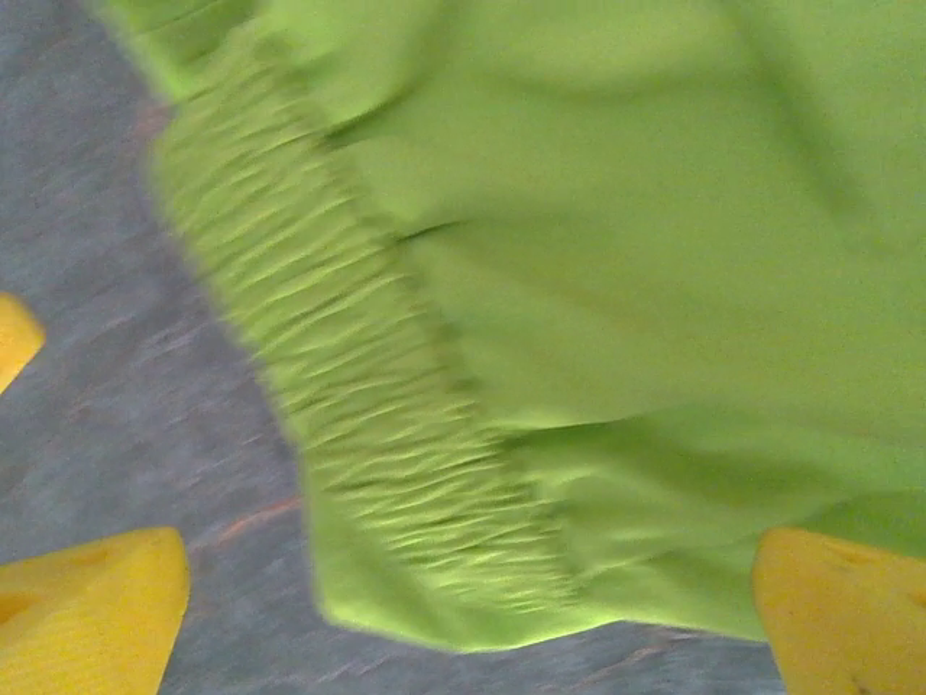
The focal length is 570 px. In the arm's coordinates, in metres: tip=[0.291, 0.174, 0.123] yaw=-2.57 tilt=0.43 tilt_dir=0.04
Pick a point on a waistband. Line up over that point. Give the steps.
Waistband: pixel (391, 478)
Spot straight below the gripper: (538, 452)
Error right in the image ≈ -0.034 m
Error up in the image ≈ -0.009 m
Image right, in the arm's axes = (cos(yaw), sin(yaw)) = (cos(-2.57), sin(-2.57)) = (-0.841, -0.541)
Image up, in the arm's axes = (-sin(yaw), cos(yaw)) = (0.541, -0.841)
Move = error right × image right + error up × image up = -0.034 × (-0.841, -0.541) + (-0.009) × (0.541, -0.841) = (0.024, 0.026) m
Goal = tip + move = (0.291, 0.174) + (0.024, 0.026) = (0.315, 0.200) m
Length of the move = √(0.024² + 0.026²) = 0.035 m
Already lined up (within 0.02 m)? 0.035 ≥ 0.02, so no
